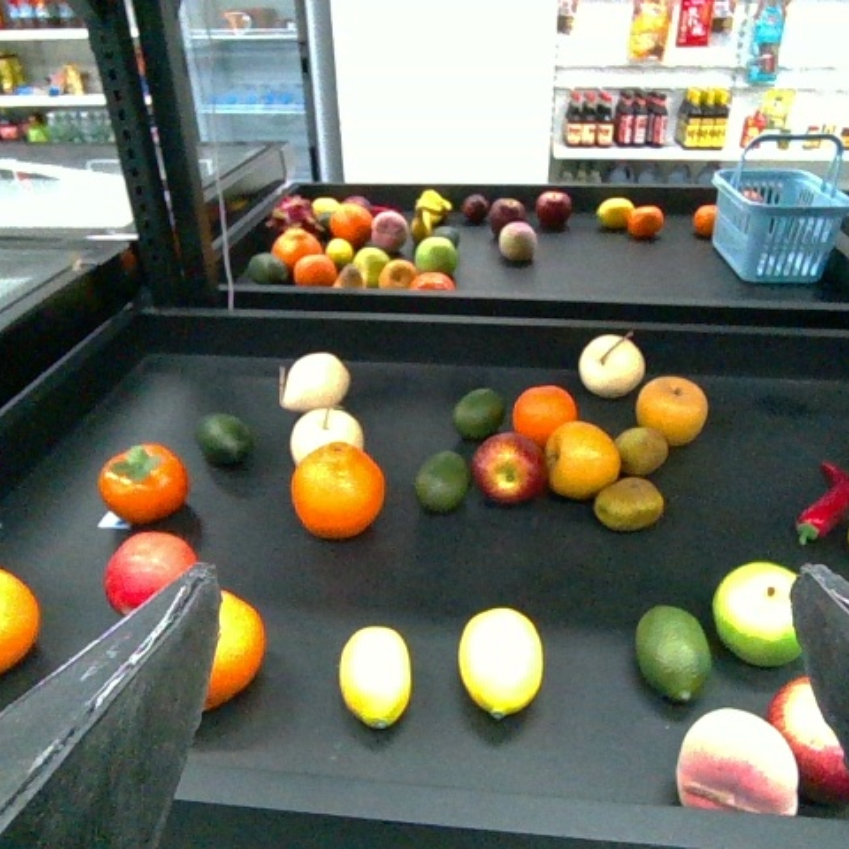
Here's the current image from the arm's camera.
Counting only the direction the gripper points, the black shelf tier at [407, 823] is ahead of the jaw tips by 0.179 metres.
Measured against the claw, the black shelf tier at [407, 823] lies left.
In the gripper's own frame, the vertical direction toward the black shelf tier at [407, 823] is down.
